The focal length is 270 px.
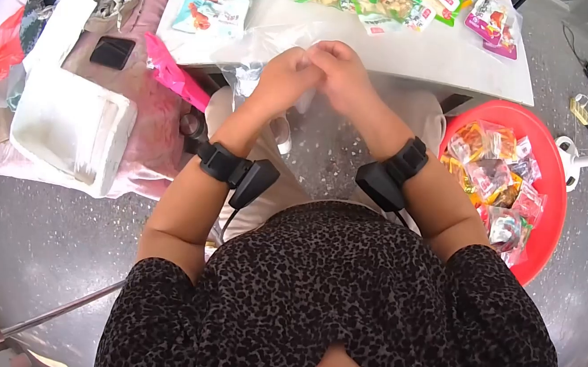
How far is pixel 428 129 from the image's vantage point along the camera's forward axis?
42.0cm

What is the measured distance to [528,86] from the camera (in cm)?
38.0

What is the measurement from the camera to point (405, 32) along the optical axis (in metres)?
0.402

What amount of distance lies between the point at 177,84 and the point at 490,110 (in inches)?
36.95

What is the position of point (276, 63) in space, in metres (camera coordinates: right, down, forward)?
(-0.023, -0.145, 0.306)

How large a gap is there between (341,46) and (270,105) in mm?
123

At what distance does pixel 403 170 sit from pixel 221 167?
0.708ft

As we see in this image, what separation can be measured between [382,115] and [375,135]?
26 mm

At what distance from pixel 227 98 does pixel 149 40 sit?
0.231 meters

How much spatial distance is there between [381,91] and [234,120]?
28.2 cm

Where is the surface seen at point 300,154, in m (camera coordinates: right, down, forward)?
(0.020, -0.095, 0.890)

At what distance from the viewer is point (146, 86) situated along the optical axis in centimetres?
52.6

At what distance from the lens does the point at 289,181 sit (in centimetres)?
50.0

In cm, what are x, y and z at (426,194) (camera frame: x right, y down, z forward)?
(16.0, 1.5, 30.3)

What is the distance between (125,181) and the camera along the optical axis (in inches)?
20.48

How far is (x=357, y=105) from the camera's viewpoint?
31.2 centimetres

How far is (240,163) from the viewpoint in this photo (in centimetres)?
32.0

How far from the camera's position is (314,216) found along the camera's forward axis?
35.5 centimetres
